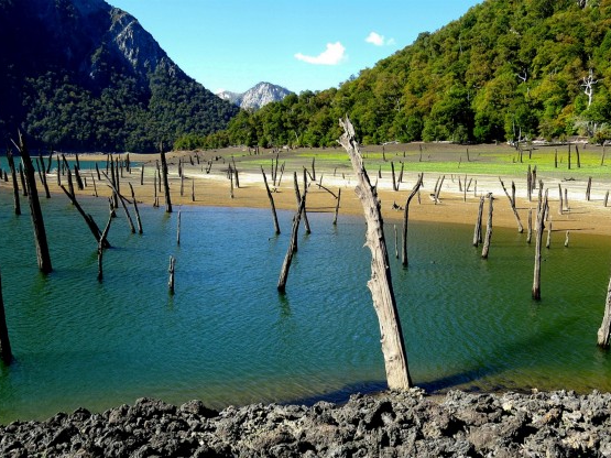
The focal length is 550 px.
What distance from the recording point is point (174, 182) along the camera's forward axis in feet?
195

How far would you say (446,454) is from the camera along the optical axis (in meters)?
6.72

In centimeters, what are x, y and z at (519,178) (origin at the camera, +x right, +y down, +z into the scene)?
(1736, -407, 4492)

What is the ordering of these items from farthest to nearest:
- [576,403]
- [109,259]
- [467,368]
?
[109,259] → [467,368] → [576,403]

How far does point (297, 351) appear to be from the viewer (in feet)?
44.6

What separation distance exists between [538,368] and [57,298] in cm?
1472

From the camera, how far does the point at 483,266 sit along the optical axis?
22945 mm

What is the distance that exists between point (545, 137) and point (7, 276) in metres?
73.2

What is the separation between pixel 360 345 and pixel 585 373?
16.7ft

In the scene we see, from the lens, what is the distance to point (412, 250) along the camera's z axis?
86.2ft

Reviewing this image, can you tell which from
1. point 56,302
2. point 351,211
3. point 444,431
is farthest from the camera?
point 351,211

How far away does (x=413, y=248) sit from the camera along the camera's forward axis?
26771 millimetres

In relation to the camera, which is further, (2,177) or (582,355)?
(2,177)

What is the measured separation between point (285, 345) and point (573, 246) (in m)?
18.4

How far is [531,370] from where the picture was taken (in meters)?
12.3

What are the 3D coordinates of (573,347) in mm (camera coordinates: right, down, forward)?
(6655, 2944, 13749)

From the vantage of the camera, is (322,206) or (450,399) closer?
(450,399)

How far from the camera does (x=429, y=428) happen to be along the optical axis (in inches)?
291

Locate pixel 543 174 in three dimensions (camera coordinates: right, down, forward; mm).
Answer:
(19897, -4559, 46238)

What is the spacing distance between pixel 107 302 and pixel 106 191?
40.0 metres

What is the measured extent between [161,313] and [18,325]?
154 inches

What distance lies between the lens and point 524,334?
14834 mm

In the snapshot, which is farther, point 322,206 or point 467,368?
point 322,206
